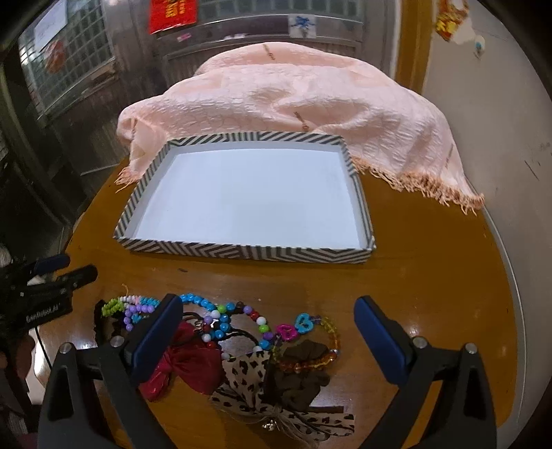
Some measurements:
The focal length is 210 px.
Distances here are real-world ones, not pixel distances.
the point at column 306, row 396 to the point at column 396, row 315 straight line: 13.2 centimeters
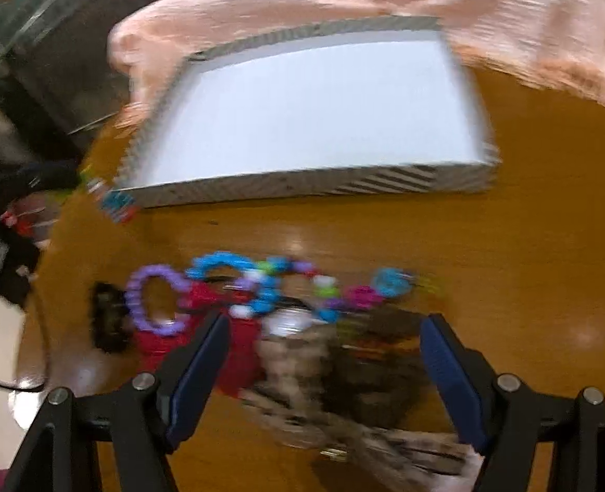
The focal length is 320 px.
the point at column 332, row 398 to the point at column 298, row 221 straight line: 13.3 centimeters
